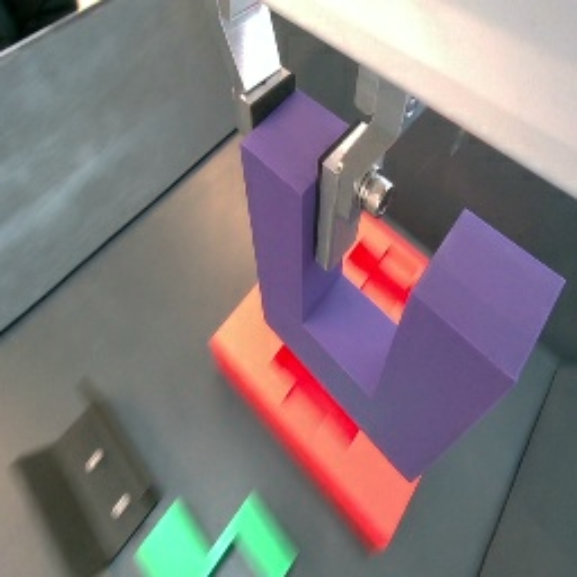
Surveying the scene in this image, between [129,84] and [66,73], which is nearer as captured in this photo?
[66,73]

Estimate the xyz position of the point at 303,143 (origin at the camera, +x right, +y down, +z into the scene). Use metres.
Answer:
(0.007, -0.037, 0.119)

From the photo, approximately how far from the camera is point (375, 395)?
0.144m

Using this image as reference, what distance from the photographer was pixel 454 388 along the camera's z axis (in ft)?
0.340

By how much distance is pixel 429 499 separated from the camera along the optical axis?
375 millimetres

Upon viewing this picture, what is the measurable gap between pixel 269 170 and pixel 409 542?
357 mm

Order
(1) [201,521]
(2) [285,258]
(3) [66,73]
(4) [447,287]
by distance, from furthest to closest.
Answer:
1. (3) [66,73]
2. (1) [201,521]
3. (2) [285,258]
4. (4) [447,287]

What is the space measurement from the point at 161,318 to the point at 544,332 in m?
0.488

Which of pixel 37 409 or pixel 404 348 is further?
pixel 37 409

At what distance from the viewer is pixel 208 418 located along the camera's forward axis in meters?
0.408

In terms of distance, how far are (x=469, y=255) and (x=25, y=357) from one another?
507 mm

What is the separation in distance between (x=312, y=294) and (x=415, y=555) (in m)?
0.307

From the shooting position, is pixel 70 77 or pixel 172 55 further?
pixel 172 55

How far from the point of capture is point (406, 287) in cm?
43.9

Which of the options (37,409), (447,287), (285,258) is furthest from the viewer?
(37,409)

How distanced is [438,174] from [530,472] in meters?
0.280

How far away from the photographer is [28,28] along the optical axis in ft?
2.059

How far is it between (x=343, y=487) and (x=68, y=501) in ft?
0.912

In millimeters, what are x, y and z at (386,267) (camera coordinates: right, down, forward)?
(134, -20, 450)

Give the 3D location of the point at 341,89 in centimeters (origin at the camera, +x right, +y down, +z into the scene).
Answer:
(8.5, -21.5, 50.3)

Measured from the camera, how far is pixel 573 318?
408 millimetres

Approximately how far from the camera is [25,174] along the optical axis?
453mm

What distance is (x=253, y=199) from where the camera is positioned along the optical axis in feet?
0.440
